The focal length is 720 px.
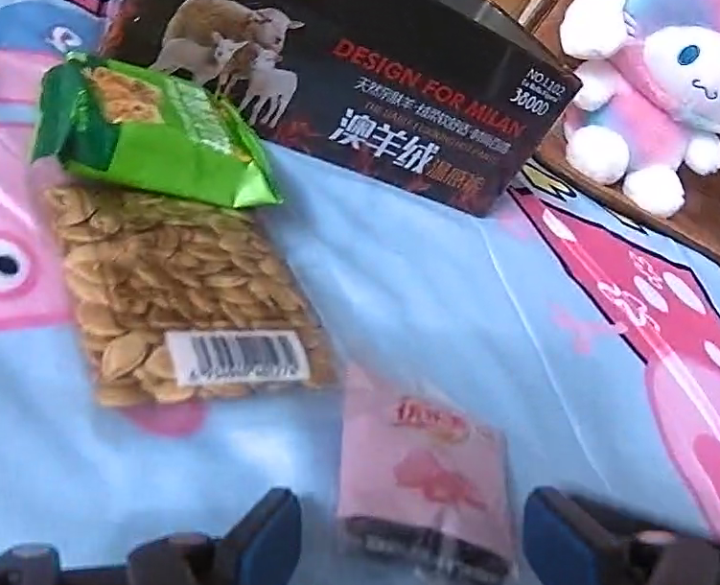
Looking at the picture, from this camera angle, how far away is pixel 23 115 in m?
0.216

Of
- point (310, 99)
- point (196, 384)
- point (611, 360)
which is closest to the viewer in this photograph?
point (196, 384)

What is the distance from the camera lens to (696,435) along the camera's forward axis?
1.025 feet

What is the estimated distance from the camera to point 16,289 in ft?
0.546

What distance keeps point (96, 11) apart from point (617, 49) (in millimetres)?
350

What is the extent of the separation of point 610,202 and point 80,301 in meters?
0.419

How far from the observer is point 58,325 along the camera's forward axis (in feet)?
0.544

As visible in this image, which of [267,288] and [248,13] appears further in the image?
[248,13]

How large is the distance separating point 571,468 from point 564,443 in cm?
1.1

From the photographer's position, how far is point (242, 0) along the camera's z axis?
9.71 inches

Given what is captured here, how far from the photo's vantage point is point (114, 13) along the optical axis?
24.6 centimetres

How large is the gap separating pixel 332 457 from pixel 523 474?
0.073 meters

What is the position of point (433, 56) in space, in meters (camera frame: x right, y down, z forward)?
(0.029, -0.097, 0.282)

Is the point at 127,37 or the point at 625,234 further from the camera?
the point at 625,234

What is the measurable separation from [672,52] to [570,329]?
25.8 centimetres

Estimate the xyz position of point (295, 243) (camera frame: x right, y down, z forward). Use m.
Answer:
(-0.022, -0.017, 0.246)

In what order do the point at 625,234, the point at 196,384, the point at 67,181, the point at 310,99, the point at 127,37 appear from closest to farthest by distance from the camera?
the point at 196,384, the point at 67,181, the point at 127,37, the point at 310,99, the point at 625,234

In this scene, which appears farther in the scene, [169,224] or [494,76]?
[494,76]

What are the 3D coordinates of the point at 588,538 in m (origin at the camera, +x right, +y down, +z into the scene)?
(0.037, 0.040, 0.108)

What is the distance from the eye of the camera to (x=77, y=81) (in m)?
0.207

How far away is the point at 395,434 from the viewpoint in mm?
186

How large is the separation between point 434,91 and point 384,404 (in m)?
0.154

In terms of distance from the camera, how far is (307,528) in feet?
0.538
